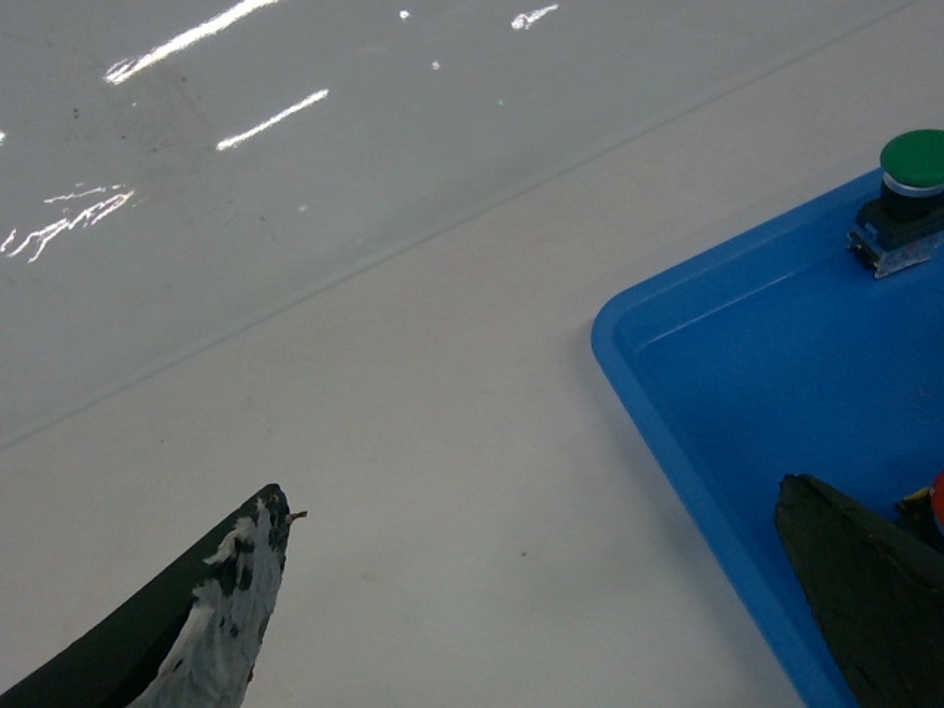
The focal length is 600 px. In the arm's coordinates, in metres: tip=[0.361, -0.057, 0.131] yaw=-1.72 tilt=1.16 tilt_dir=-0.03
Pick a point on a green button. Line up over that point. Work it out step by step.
Green button: pixel (913, 161)
Where the gripper would land: (649, 674)
Offset right in the picture ≈ 0.169 m
Offset up in the picture ≈ 0.203 m
Picture right, in the arm's axes = (cos(yaw), sin(yaw)) = (cos(-1.72), sin(-1.72)) = (-0.149, -0.989)
Picture up, in the arm's axes = (-sin(yaw), cos(yaw)) = (0.989, -0.149)
Move = offset right × picture right + offset up × picture up = 0.169 × (-0.149, -0.989) + 0.203 × (0.989, -0.149) = (0.176, -0.197) m
Target = tip + move = (0.361, -0.057) + (0.176, -0.197) = (0.537, -0.254) m
Distance to move = √(0.176² + (-0.197)²) = 0.264 m
Lined up before moving (within 0.02 m)? 0.264 ≥ 0.02, so no
